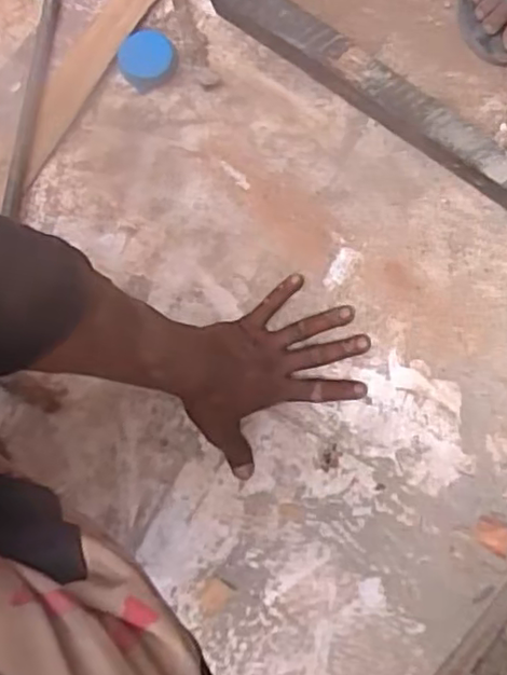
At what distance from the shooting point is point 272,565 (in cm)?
65.1

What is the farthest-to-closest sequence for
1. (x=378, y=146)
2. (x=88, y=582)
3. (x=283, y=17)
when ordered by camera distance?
(x=378, y=146) > (x=283, y=17) > (x=88, y=582)

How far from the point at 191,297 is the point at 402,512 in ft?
0.916

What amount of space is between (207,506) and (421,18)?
0.516 metres

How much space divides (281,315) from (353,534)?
20.7cm

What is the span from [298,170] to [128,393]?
265mm

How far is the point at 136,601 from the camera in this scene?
12.91 inches

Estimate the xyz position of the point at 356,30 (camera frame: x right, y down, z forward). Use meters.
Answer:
(0.103, -0.312, 0.605)

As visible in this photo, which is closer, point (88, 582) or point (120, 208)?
point (88, 582)

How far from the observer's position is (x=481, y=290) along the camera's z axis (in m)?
0.609

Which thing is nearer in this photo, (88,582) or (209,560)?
(88,582)

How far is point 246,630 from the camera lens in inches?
25.92

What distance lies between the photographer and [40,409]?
665 millimetres

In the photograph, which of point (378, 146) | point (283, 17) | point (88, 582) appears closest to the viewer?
point (88, 582)

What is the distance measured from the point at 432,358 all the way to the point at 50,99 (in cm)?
46.0

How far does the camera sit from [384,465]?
633 mm

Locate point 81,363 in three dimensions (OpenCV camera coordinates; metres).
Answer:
(-0.112, 0.012, 0.465)

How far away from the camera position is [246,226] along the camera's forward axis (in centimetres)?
63.5

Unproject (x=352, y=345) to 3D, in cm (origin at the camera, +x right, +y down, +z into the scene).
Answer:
(9.5, 0.4, 62.5)

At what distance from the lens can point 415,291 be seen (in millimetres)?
618

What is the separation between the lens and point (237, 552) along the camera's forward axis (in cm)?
65.3

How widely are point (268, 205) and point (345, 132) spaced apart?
0.107 metres
